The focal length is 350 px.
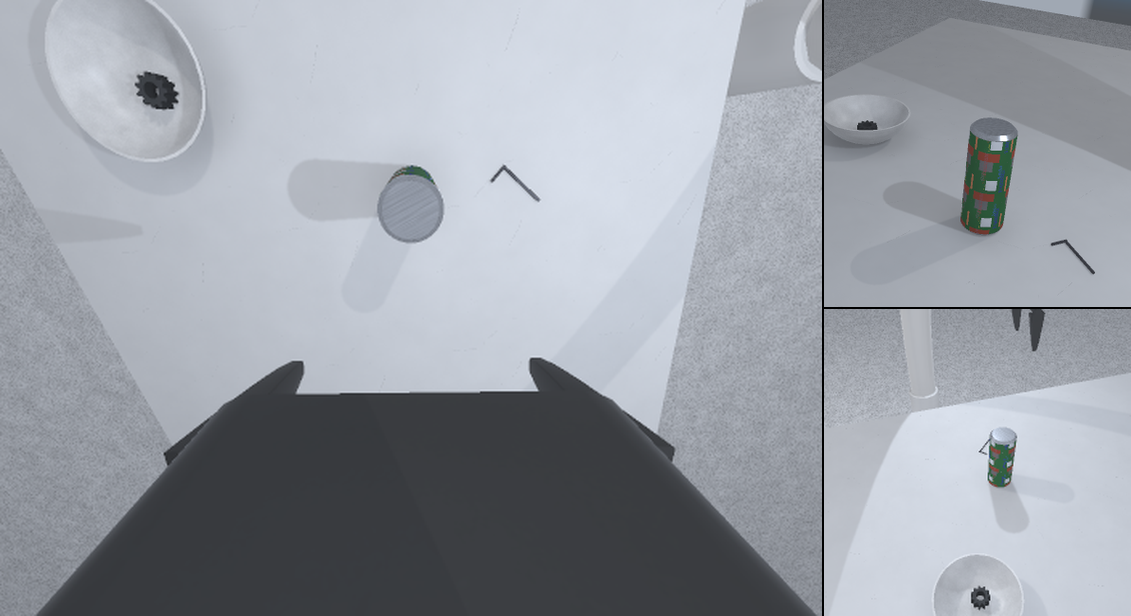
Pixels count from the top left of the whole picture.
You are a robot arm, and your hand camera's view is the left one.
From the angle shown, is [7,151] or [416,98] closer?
[416,98]

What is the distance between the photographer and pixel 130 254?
43.1cm

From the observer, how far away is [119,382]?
4.120 ft

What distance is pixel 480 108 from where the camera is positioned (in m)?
0.36

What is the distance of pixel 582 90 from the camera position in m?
0.35

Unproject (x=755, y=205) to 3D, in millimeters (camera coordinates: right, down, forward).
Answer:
(959, -288, 977)

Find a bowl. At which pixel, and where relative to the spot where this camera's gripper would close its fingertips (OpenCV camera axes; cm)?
(110, 68), offset (-29.6, -25.5, 22.1)

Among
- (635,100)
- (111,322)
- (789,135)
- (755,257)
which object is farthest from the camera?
(755,257)

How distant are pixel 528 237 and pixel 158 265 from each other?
1.498 feet

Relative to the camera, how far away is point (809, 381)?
1227mm

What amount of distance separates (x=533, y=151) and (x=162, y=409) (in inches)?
24.58

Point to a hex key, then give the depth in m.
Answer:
(516, 181), 0.388 m

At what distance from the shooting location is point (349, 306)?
0.46m

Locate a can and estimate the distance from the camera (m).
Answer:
(409,206), 0.273 m

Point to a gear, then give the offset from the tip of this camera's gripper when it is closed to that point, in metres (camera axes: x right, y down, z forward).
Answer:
(151,94), offset (-0.258, -0.232, 0.225)

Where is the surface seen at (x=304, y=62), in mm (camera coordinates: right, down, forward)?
(-105, -243, 346)

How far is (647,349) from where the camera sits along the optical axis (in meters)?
0.48

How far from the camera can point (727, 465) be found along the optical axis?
1.41 metres

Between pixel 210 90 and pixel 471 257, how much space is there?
32.7 cm

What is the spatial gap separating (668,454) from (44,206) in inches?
23.71

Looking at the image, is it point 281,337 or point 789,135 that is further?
point 789,135
